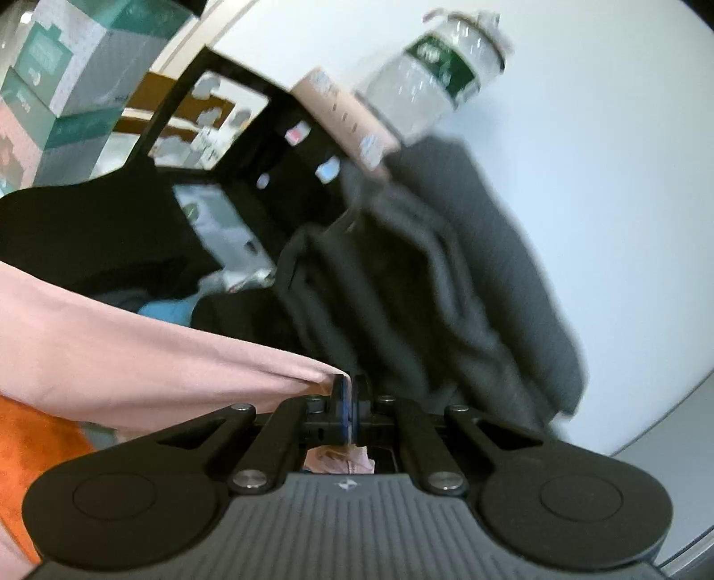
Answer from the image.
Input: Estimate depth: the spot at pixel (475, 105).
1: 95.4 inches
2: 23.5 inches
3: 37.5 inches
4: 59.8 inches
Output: 2
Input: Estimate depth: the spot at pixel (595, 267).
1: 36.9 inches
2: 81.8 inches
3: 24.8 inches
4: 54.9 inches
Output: 3
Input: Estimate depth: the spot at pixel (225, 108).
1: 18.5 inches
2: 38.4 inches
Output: 1
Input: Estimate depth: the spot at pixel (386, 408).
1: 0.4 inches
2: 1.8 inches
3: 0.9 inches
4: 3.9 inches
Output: 4
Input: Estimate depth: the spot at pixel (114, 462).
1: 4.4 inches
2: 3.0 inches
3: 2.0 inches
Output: 3
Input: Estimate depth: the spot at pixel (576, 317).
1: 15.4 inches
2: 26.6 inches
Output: 2
